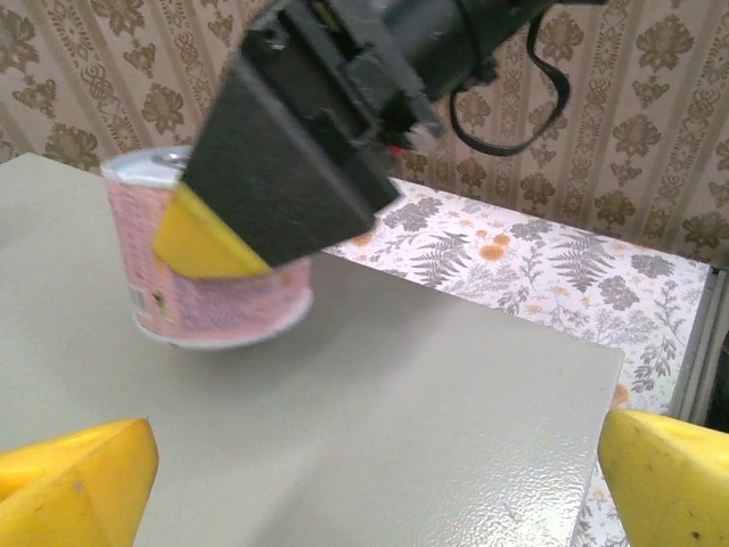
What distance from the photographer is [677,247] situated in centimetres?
76.1

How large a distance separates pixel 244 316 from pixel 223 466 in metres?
0.060

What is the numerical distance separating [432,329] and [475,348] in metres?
0.022

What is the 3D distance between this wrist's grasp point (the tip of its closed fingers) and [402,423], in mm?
87

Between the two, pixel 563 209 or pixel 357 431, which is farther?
pixel 563 209

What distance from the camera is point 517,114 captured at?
794 millimetres

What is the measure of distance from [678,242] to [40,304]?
882mm

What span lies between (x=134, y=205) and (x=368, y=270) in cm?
12.5

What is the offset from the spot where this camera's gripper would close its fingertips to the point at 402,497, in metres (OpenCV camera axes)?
(0.010, 0.044, 0.062)

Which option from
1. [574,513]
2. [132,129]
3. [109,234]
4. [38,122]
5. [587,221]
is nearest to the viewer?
[574,513]

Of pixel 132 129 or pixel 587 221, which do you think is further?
pixel 587 221

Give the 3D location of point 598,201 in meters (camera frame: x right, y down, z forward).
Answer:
(0.416, -0.132, 0.797)

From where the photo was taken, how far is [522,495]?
0.150 meters

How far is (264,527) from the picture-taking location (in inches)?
6.05

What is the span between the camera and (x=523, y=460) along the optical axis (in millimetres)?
159

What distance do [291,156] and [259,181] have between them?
0.012 metres

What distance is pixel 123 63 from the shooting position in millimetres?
585

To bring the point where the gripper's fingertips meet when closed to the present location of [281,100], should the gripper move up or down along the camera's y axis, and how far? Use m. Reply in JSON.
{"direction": "up", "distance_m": 0.082}

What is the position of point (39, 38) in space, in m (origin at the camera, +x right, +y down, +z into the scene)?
(-0.380, -0.272, 0.508)

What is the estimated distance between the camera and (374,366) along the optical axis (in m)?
0.198

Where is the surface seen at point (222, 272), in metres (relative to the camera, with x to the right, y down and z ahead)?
(-0.047, 0.000, 0.142)

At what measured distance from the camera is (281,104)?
121 millimetres

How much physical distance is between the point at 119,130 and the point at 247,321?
1.883 feet

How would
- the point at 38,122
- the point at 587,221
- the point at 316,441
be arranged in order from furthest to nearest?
the point at 587,221 → the point at 38,122 → the point at 316,441

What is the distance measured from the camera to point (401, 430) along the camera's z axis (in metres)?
0.174

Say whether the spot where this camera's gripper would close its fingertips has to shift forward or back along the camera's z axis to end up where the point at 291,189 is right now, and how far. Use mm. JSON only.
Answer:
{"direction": "forward", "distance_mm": 33}

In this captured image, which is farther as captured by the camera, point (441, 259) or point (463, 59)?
point (441, 259)
